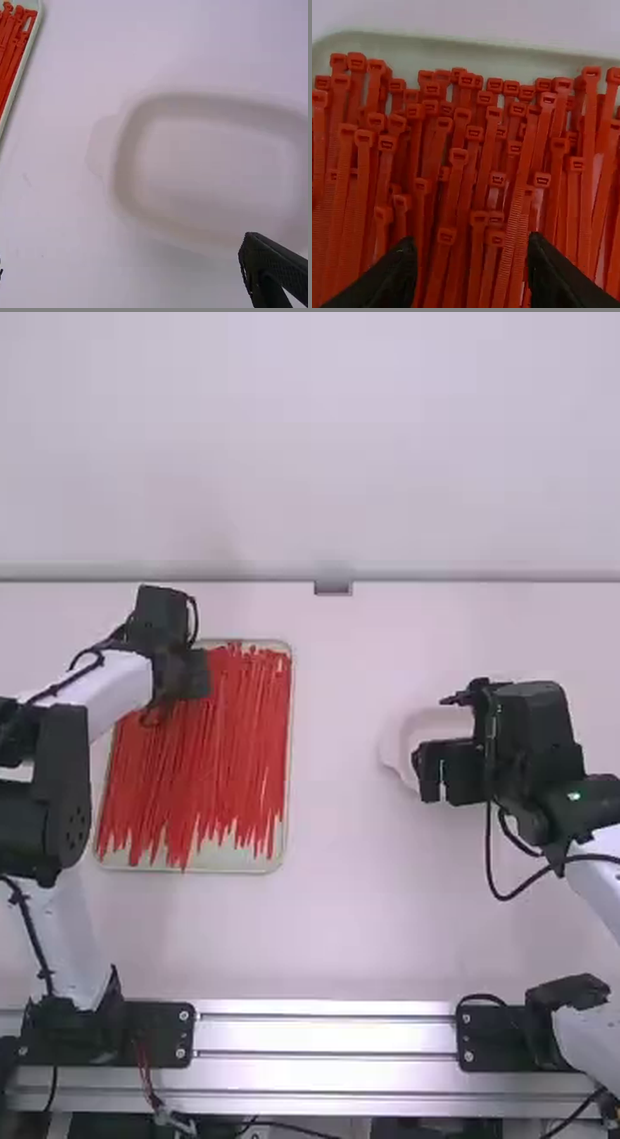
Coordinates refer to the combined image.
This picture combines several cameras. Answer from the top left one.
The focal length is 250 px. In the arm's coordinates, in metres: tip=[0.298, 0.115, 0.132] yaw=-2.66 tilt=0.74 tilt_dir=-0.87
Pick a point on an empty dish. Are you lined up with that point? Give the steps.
Empty dish: at (203, 173)
Spot straight below the gripper: (151, 235)
Offset right in the image ≈ 0.051 m
Offset up in the image ≈ 0.059 m
Image right, in the arm's axes = (cos(yaw), sin(yaw)) = (cos(-2.66), sin(-2.66)) = (-0.886, -0.463)
Image up, in the arm's axes = (-sin(yaw), cos(yaw)) = (0.463, -0.886)
Move = offset right × image right + offset up × image up = 0.051 × (-0.886, -0.463) + 0.059 × (0.463, -0.886) = (-0.018, -0.076) m
Goal = tip + move = (0.298, 0.115) + (-0.018, -0.076) = (0.280, 0.039) m
Length of the move = √((-0.018)² + (-0.076)²) = 0.078 m
Lined up (within 0.02 m)? 0.078 ≥ 0.02, so no
